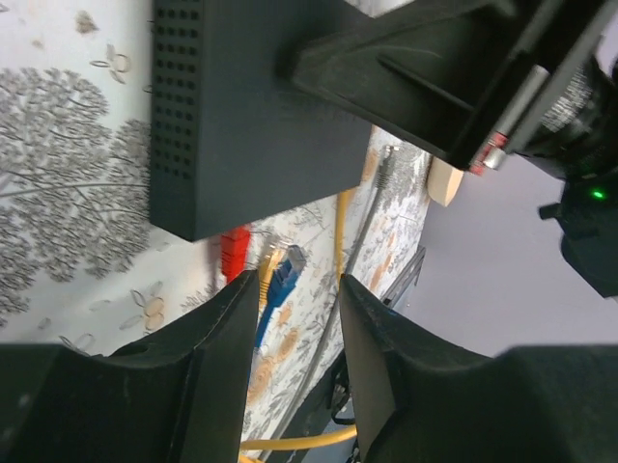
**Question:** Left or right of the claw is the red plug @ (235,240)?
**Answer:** Left

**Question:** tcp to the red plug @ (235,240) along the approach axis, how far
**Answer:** 29 mm

